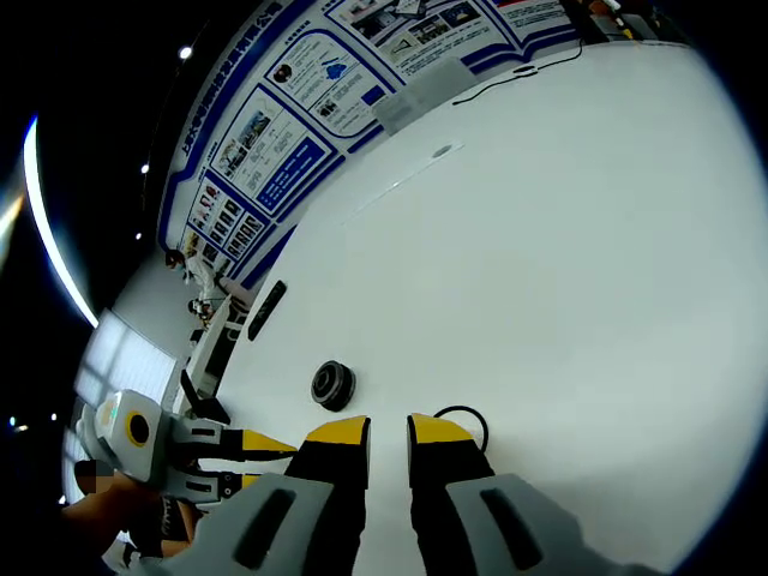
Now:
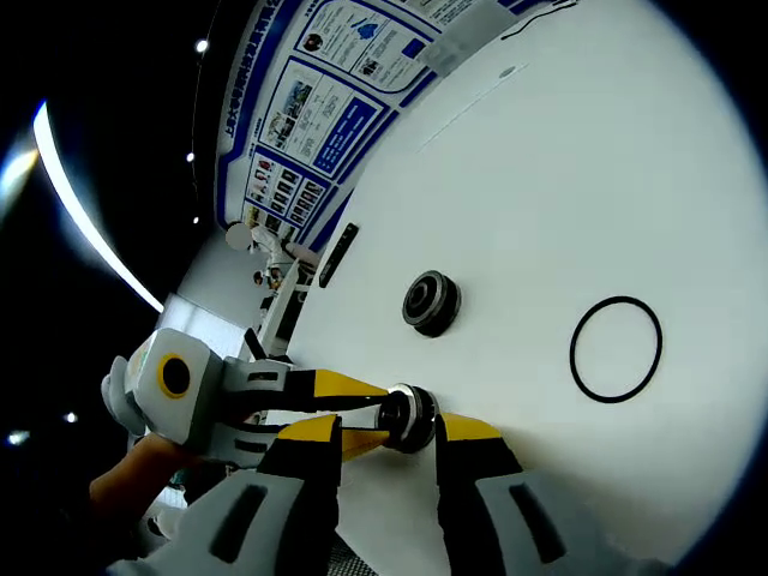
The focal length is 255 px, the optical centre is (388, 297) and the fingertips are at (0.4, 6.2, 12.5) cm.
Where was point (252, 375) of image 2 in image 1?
[194, 430]
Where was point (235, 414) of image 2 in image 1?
[182, 460]
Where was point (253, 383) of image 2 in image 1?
[196, 436]
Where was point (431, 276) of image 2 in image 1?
[332, 365]
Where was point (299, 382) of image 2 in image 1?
[231, 438]
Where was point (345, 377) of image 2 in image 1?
[265, 437]
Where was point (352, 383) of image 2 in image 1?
[270, 441]
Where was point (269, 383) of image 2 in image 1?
[208, 437]
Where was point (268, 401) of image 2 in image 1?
[207, 451]
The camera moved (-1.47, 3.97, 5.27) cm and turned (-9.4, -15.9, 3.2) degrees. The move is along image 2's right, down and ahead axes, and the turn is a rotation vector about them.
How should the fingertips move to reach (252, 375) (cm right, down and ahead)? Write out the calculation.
In image 1: (194, 430)
Lens distortion: too large to triangulate
Depth ≈ 16.2 cm
Right of the camera ≈ -10.0 cm
Down from the camera ≈ 5.7 cm
Offset = (right, down, depth) - fingertips = (-10.0, 5.7, 16.2) - (0.4, 6.2, 12.5) = (-10.4, -0.5, 3.7) cm
If I closed now, would that point be between the fingertips? no
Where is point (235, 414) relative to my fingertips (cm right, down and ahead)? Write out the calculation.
In image 1: (182, 460)
Lens distortion: too large to triangulate
Depth ≈ 15.7 cm
Right of the camera ≈ -12.0 cm
Down from the camera ≈ 9.2 cm
Offset = (right, down, depth) - fingertips = (-12.0, 9.2, 15.7) - (0.4, 6.2, 12.5) = (-12.4, 3.0, 3.2) cm
If I closed now, would that point be between the fingertips? no
